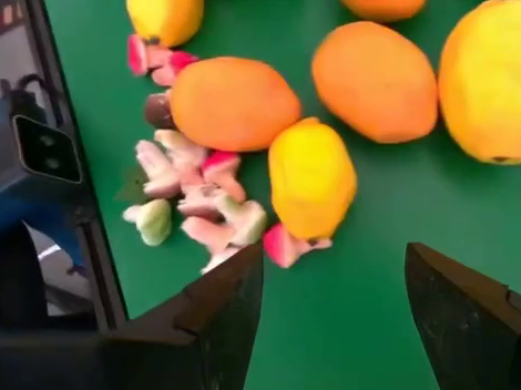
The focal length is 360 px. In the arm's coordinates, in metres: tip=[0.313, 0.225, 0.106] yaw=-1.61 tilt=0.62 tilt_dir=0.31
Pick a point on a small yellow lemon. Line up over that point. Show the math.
Small yellow lemon: pixel (310, 178)
Going straight down, the gripper lands at: (367, 270)
Offset right in the picture ≈ -0.025 m
Offset up in the picture ≈ 0.047 m
Picture right, in the arm's axes = (cos(yaw), sin(yaw)) = (cos(-1.61), sin(-1.61)) = (-0.039, -0.999)
Picture up, in the arm's axes = (-sin(yaw), cos(yaw)) = (0.999, -0.039)
Move = offset right × picture right + offset up × picture up = -0.025 × (-0.039, -0.999) + 0.047 × (0.999, -0.039) = (0.048, 0.023) m
Target = tip + move = (0.313, 0.225) + (0.048, 0.023) = (0.361, 0.248) m
Distance to move = √(0.048² + 0.023²) = 0.053 m
Lined up already (within 0.02 m)? 0.053 ≥ 0.02, so no
